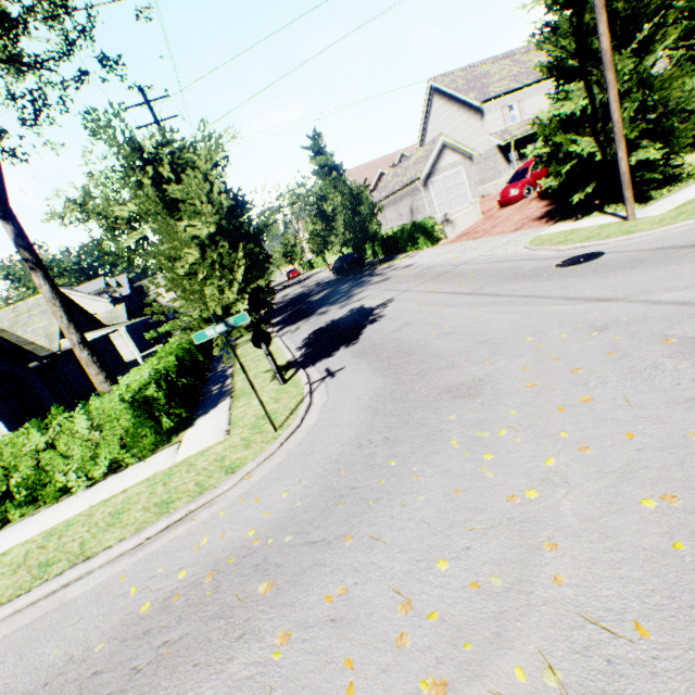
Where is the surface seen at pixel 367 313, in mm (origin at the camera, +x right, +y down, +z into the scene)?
(771, -1312, 13328)

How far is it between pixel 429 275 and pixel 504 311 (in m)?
7.75

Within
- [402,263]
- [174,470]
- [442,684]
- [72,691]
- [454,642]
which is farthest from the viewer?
[402,263]

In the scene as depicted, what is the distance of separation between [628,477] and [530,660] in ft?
5.96

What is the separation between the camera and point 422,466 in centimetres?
428

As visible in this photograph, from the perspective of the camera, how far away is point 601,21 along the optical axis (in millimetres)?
8961

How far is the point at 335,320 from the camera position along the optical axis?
1444cm

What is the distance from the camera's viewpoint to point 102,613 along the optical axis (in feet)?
13.7

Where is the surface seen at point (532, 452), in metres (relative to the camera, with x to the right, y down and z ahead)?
(2.03, 1.15, 3.81)

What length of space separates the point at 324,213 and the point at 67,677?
107 ft

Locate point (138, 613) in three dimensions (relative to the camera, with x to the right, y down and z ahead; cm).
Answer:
(-237, 301, 394)

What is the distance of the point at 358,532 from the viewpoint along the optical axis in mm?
3727

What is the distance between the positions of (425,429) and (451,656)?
2.76m

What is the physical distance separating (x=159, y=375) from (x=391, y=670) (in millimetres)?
8134

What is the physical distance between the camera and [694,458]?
3.03 meters

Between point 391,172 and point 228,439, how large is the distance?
35.4 metres

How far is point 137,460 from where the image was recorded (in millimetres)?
8102

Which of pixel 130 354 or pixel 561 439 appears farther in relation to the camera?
pixel 130 354

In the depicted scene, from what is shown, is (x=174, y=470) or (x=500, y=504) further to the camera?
(x=174, y=470)

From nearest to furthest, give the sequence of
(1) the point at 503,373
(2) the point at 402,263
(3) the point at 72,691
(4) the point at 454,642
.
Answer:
(4) the point at 454,642 < (3) the point at 72,691 < (1) the point at 503,373 < (2) the point at 402,263

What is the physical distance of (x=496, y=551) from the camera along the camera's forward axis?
2.96m

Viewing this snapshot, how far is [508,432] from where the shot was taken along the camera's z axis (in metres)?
4.23

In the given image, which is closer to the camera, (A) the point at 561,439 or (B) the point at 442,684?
(B) the point at 442,684
